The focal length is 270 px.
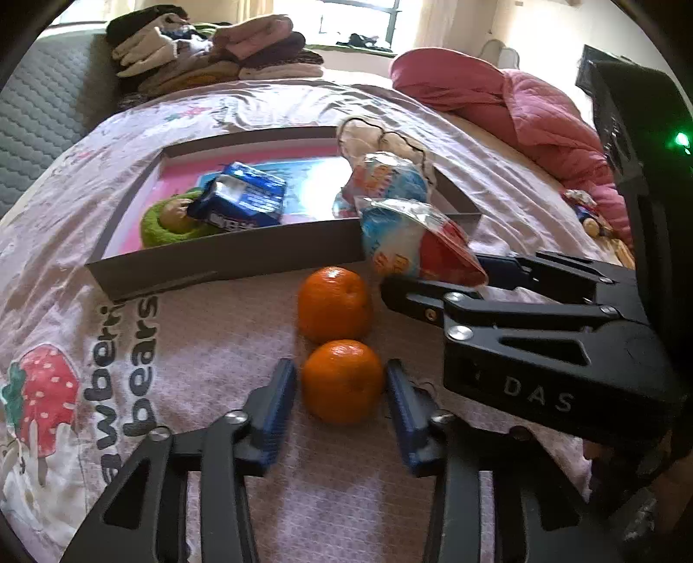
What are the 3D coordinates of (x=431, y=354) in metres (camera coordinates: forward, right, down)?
(0.143, 0.050, 0.032)

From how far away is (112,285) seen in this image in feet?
0.437

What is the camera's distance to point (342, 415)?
105 millimetres

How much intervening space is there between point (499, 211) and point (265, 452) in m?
0.317

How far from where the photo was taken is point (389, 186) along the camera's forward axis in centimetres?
16.9

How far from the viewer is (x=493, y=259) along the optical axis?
0.441ft

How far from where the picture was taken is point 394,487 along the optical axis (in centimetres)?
9.8

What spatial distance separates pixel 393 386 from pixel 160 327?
0.442ft

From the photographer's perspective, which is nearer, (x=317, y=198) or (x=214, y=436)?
(x=214, y=436)

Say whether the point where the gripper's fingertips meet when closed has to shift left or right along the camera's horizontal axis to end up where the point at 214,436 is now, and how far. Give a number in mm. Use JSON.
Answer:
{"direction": "left", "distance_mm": 39}

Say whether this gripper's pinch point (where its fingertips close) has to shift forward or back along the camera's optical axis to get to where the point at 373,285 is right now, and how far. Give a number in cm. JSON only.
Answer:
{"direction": "forward", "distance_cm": 4.0}

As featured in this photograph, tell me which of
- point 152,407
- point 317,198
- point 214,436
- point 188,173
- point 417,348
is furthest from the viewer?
point 188,173

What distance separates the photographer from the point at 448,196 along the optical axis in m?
0.226

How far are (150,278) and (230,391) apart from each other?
0.310 ft

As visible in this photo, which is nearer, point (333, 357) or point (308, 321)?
point (333, 357)

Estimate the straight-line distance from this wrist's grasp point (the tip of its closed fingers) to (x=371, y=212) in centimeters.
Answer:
8.1

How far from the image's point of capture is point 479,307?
0.275ft

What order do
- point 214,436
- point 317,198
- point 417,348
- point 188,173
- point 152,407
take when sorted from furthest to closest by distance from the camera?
point 188,173, point 317,198, point 417,348, point 152,407, point 214,436

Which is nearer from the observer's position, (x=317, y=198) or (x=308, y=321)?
(x=308, y=321)

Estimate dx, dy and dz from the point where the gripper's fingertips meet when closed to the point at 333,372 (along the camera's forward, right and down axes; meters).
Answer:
(-0.026, -0.003, -0.005)

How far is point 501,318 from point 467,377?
2.5 cm

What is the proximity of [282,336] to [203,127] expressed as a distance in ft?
1.434

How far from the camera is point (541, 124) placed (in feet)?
1.379

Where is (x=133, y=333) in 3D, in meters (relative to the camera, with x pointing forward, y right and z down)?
(0.126, -0.128, 0.022)

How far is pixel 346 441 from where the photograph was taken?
112 mm

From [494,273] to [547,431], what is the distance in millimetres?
108

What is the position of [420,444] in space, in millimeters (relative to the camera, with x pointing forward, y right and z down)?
(69, 23, 44)
